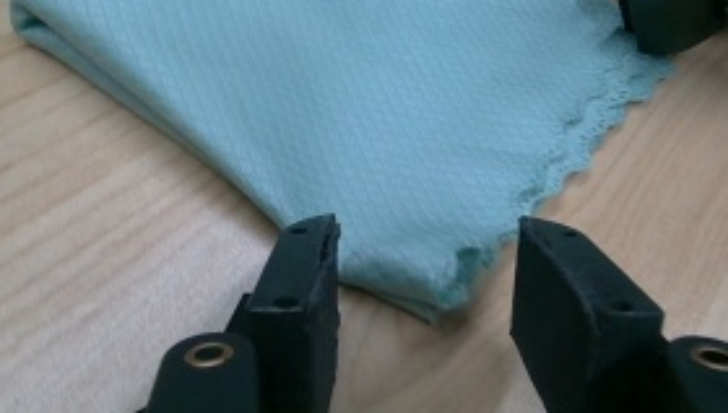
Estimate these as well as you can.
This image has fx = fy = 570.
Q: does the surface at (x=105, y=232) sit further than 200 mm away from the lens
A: nope
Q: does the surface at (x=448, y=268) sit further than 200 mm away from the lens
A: nope
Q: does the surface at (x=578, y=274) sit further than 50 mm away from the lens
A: yep
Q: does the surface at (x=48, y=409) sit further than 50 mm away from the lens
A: yep
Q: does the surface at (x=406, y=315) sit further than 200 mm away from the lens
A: nope
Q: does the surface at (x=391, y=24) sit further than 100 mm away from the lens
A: yep
